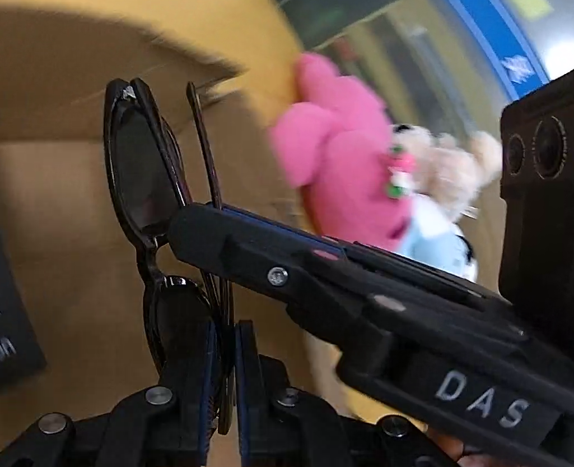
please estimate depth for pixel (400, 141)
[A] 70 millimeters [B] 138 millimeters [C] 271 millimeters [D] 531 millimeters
D
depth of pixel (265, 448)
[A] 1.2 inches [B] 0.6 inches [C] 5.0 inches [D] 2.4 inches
D
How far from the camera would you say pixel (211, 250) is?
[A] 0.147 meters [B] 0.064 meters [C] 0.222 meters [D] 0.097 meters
D
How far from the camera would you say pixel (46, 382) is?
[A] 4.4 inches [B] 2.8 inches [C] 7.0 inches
A
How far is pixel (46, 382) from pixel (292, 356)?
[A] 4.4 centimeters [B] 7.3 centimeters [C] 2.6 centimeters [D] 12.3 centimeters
D
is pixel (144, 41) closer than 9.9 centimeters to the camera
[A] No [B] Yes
A
